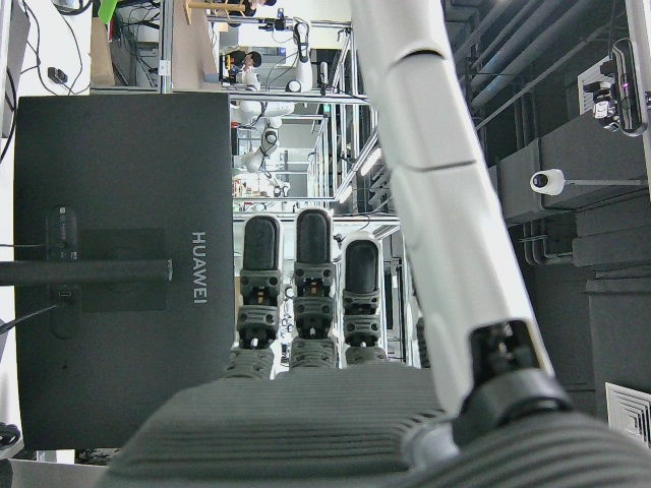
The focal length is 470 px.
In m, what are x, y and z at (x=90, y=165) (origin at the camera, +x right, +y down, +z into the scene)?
(-0.352, -0.122, 0.700)

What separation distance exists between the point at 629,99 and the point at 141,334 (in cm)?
73.1

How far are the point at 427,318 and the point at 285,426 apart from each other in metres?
0.05

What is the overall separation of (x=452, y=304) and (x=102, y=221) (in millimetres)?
700

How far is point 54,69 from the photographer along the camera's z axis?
101.9cm

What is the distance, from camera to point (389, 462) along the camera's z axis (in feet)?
0.37

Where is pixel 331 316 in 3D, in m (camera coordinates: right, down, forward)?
(0.002, 0.033, 0.222)

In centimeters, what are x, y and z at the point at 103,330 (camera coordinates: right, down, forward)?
(-32.8, 12.3, 69.2)

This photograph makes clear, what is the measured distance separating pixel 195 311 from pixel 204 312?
13 millimetres

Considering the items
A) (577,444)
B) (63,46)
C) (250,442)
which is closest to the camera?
(577,444)

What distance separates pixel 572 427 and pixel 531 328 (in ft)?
0.07

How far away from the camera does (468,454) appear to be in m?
0.08

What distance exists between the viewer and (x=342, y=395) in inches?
5.59

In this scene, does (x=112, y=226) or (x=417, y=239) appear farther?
(x=112, y=226)

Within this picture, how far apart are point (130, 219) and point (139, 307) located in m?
0.13

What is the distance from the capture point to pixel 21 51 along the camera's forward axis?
0.78 meters

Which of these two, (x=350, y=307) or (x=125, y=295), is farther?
(x=125, y=295)

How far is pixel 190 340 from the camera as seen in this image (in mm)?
699

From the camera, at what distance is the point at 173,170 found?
70.9 cm

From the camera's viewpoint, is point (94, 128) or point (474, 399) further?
point (94, 128)

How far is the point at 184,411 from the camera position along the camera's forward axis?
13.9 cm

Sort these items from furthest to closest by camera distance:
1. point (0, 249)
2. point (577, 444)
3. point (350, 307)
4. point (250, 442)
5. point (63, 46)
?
1. point (63, 46)
2. point (0, 249)
3. point (350, 307)
4. point (250, 442)
5. point (577, 444)

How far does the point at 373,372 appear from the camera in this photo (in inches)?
6.36
